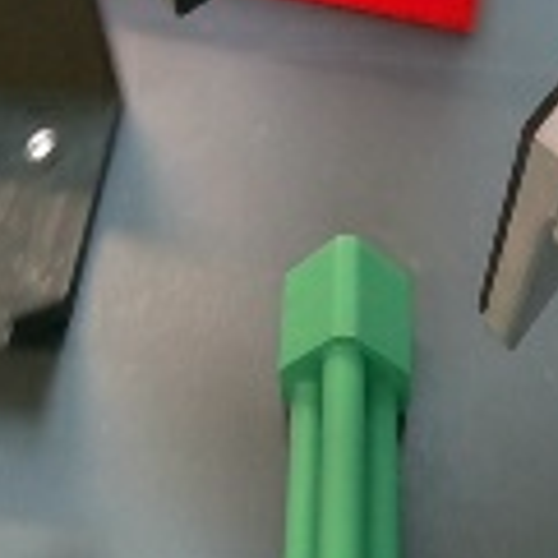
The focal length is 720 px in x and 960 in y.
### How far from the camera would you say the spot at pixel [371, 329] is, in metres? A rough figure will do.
0.20m

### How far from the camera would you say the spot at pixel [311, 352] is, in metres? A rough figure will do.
0.20m

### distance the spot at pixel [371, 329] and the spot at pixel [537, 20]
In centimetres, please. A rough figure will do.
16cm

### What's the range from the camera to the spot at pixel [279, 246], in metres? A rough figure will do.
0.26m

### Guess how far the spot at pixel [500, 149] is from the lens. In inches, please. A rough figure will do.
11in

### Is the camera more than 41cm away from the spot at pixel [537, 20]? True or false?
false

